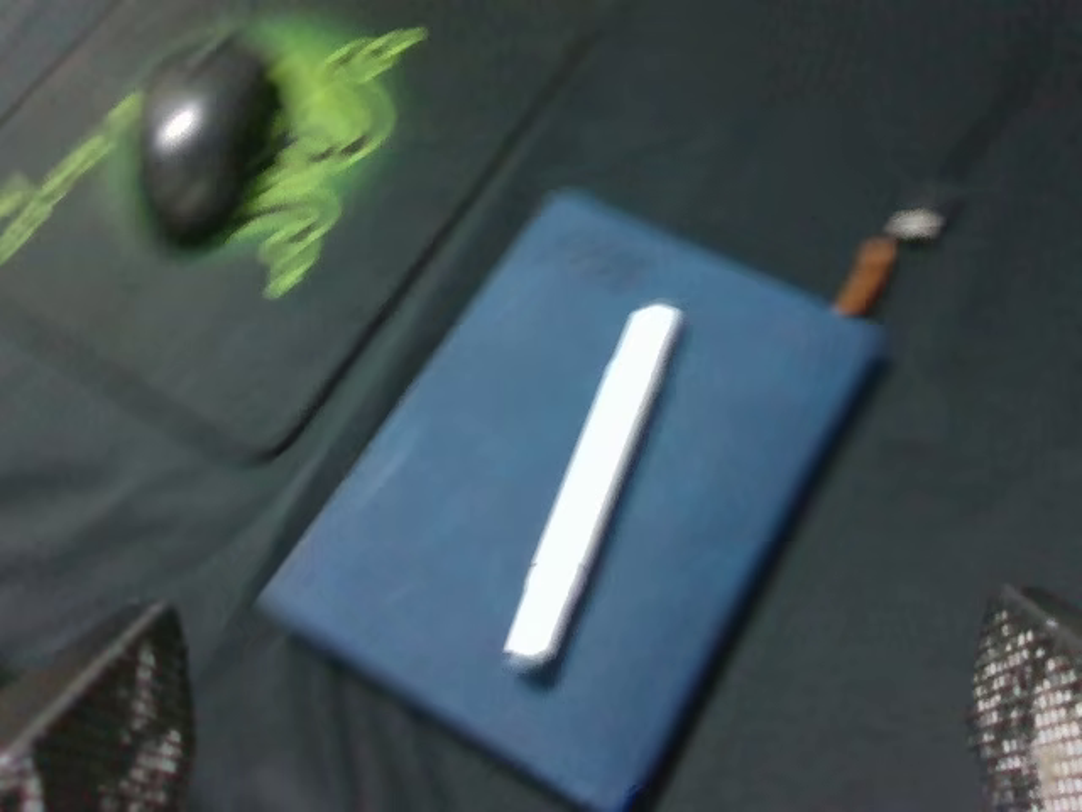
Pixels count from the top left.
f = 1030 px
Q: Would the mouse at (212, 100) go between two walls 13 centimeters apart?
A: yes
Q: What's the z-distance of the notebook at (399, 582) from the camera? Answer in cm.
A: 38.1 centimeters
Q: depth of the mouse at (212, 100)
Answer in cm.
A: 46.4 centimeters
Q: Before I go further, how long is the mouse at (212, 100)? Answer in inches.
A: 3.5 inches
